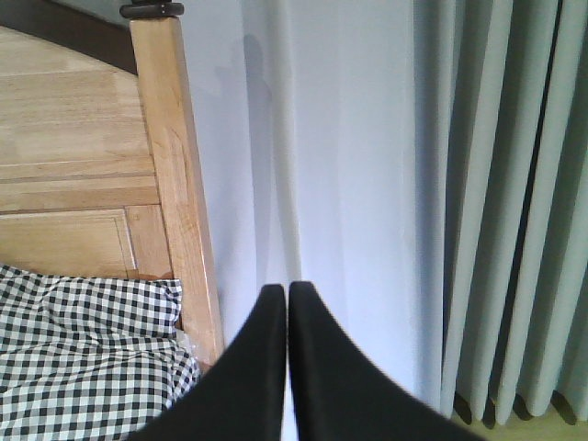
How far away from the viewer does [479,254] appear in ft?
3.421

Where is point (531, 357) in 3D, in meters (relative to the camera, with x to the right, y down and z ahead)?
(0.606, 0.387, 1.137)

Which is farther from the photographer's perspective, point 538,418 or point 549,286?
point 538,418

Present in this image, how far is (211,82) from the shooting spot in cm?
83.1

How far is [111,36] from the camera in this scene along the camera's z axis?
2.233 feet

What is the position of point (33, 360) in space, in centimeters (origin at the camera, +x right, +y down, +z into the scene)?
(-37.1, 23.6, 67.9)

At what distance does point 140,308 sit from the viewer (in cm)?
78.9

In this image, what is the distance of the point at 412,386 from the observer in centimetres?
94.6

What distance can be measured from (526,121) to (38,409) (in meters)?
0.943

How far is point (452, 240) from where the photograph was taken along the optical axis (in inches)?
39.26

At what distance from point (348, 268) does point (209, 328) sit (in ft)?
0.950

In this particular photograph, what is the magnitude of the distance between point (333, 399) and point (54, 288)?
0.838 meters

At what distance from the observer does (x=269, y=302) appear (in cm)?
10.6

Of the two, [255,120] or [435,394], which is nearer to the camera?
[255,120]

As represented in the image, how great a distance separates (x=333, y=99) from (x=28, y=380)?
644 mm

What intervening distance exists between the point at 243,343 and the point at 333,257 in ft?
2.653

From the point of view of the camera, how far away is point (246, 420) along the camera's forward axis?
63 mm

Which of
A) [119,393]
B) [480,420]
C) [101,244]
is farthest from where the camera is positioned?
[480,420]

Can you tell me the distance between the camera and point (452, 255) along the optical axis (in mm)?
1006

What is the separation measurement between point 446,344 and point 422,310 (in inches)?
4.94

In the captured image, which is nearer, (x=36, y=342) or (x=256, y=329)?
(x=256, y=329)

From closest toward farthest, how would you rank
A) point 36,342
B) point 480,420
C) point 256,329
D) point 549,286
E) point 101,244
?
point 256,329 → point 36,342 → point 101,244 → point 549,286 → point 480,420

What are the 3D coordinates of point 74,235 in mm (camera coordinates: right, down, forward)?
(-365, 60, 797)
